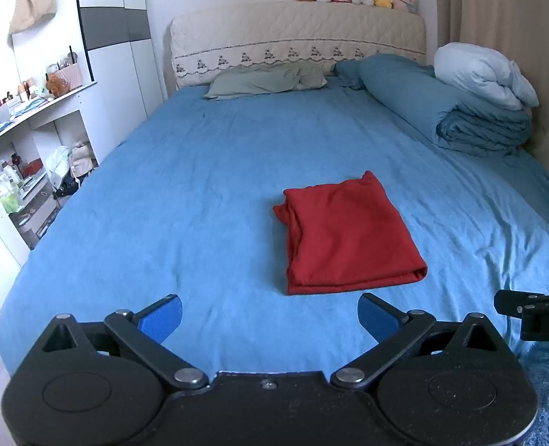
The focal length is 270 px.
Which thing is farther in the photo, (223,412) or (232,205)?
(232,205)

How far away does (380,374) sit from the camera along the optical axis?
60 millimetres

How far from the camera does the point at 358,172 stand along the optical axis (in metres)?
0.605

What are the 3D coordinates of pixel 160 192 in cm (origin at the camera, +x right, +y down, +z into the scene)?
(-24.3, -6.6, 54.5)

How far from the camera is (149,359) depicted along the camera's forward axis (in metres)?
0.064

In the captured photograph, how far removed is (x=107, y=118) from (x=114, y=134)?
10.1cm

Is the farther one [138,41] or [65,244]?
[138,41]

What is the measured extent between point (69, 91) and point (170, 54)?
40.39 inches

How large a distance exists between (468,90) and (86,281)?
1119mm

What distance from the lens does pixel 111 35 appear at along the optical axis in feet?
3.326

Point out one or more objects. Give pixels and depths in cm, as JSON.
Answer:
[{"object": "blue bed sheet", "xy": [185, 207], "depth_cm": 49.7}, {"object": "headboard", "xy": [295, 46], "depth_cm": 152.3}, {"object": "red garment", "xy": [348, 237], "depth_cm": 37.7}]

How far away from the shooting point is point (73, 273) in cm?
36.4

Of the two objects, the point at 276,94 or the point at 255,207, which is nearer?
the point at 255,207

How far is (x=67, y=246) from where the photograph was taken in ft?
1.367

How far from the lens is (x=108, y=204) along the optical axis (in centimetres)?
52.8

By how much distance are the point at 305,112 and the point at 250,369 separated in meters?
0.938

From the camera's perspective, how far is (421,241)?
40.9cm

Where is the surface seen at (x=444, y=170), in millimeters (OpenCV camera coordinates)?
(442, -142, 604)
